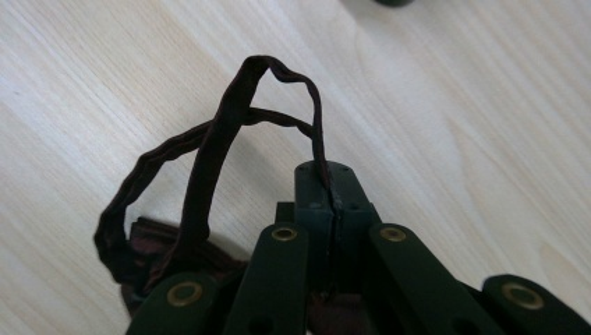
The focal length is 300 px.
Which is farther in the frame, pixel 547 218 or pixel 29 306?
pixel 547 218

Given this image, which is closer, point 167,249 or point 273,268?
point 273,268

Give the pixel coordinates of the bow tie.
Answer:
[149, 254]

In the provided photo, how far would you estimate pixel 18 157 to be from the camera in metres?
0.13

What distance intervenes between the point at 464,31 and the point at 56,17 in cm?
19.9

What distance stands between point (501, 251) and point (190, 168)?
17.1 cm

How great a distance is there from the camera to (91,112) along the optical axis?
0.14 meters

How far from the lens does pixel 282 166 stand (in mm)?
149

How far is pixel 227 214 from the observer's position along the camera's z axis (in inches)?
5.75

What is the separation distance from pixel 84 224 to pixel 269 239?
112 millimetres

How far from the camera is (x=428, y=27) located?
157 millimetres

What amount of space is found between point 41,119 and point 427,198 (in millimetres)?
189

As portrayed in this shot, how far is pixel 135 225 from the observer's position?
141mm

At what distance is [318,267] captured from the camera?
0.08 metres

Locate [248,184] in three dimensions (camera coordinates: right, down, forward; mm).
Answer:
(-22, 8, 147)

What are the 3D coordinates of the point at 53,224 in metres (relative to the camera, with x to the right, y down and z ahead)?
(-0.109, 0.025, 0.137)

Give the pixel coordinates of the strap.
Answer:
[211,164]

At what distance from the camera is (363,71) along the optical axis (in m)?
0.15
